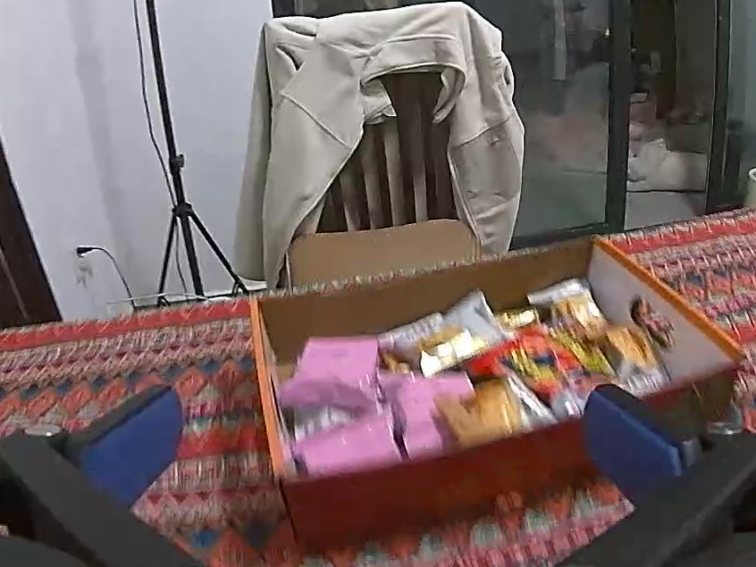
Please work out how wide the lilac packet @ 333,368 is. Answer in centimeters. The lilac packet @ 333,368: about 6.2 centimeters.
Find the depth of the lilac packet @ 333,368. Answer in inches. It's roughly 19.2 inches from the lens.
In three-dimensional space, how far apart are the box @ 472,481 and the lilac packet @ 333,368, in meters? ~0.152 meters
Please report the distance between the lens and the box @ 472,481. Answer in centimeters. The camera is 37.6 centimeters from the box @ 472,481.
